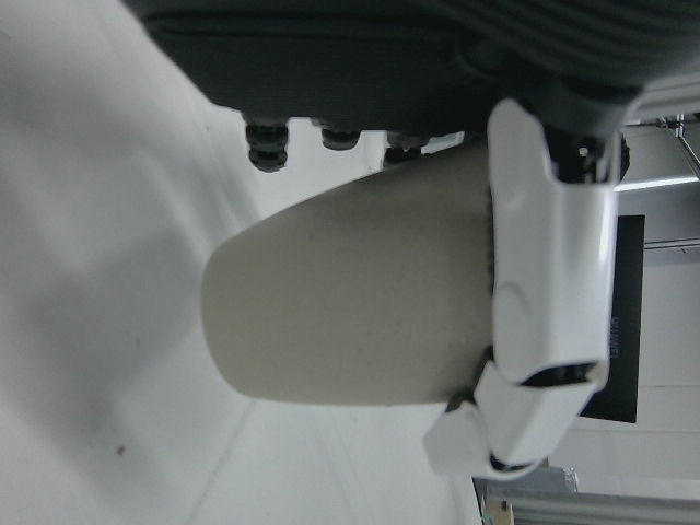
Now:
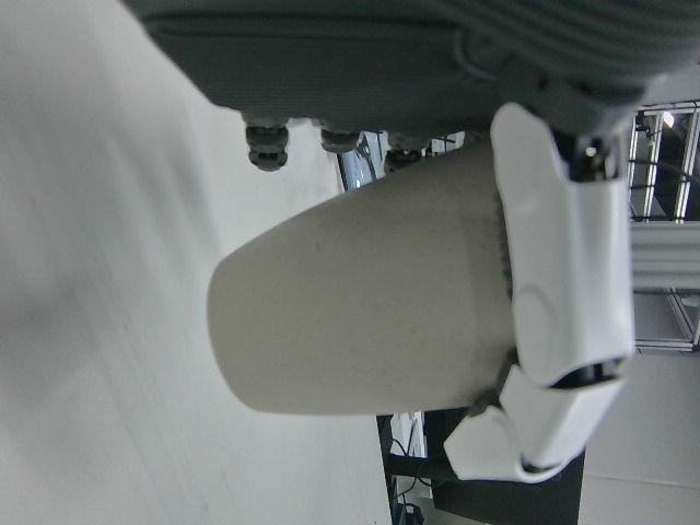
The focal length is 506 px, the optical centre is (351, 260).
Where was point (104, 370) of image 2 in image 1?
[184, 147]
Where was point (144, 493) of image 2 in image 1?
hidden
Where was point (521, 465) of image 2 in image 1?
on the gripper
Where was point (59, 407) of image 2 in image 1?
[151, 167]
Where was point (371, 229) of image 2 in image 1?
moved
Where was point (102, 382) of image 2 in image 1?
[184, 158]
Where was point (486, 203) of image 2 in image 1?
moved
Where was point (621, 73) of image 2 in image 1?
on the gripper
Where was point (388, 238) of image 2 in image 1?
moved
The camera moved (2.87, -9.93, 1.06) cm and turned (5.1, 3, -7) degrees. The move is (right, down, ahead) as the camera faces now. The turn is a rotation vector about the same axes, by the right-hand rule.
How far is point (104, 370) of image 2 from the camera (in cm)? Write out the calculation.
Match in image 1: (184, 147)
Lens distortion: small
With the camera's turn undone = (184, 147) rotated by (-5.1, -3, 7) degrees = (170, 171)
Shift in y = 171 − 370 = -199 px
Pixels from centre = 171 − 260 = -89 px
Depth = (focal length × move down − pixels from centre × move ahead) / shift = (506 × (-9.93) − (-89) × 1.06) / (-199) = (-5024.58 − (-94.34)) / (-199) = -4930.24 / (-199) = 24.8 cm
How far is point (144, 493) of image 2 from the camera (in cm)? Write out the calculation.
Match in image 1: hidden, so can't triangulate
Estimated depth ≈ 27.6 cm
